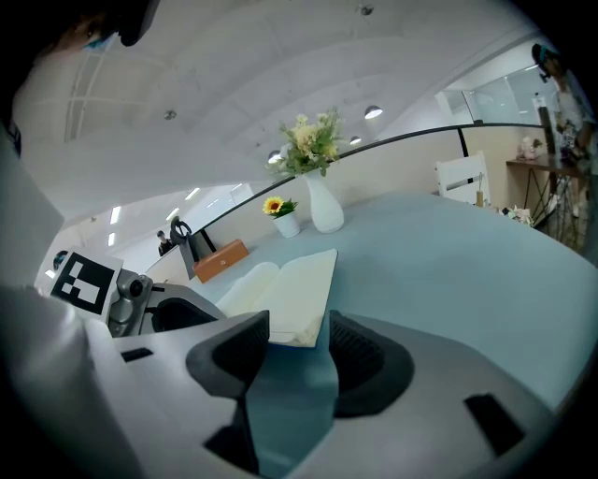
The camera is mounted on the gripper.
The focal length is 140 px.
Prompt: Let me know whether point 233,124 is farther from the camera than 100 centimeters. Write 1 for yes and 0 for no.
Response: 1

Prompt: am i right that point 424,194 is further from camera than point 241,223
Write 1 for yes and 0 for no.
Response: 0

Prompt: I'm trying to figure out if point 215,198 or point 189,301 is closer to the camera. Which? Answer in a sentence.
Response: In this photo, of point 215,198 and point 189,301, the one closer to the camera is point 189,301.

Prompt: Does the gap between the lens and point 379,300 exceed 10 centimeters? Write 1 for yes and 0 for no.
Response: 1

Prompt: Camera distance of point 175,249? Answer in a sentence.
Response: Along the camera's viewing axis, point 175,249 is 111.6 centimeters out.

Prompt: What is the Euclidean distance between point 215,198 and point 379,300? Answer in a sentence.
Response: In the real scene, point 215,198 and point 379,300 are separated by 579.2 centimeters, point to point.

